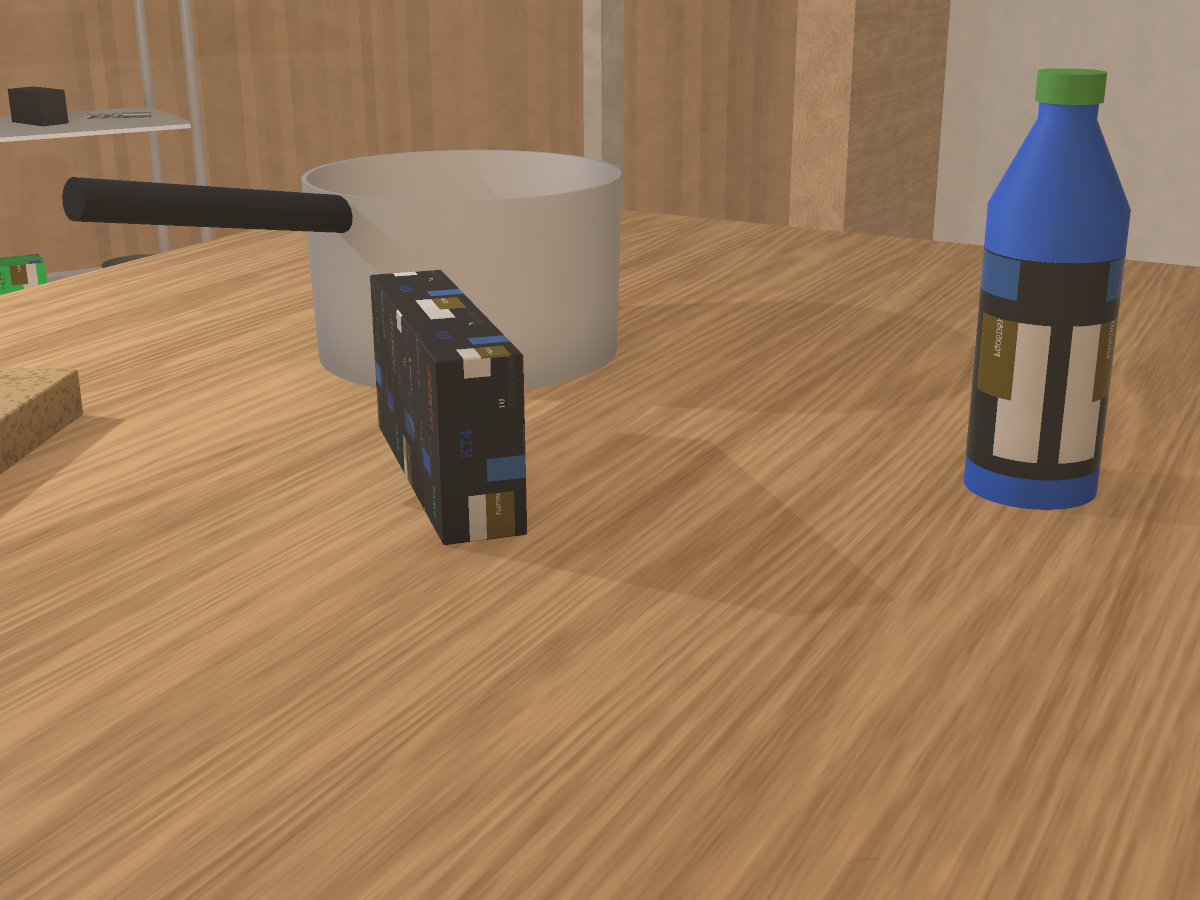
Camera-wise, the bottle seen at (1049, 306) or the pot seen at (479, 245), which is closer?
the bottle
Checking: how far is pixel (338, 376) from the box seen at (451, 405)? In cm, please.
around 28.3cm
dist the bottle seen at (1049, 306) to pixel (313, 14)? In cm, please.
around 319.1cm
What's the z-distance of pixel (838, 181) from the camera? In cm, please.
around 314.7cm
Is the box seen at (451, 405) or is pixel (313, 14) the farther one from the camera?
pixel (313, 14)
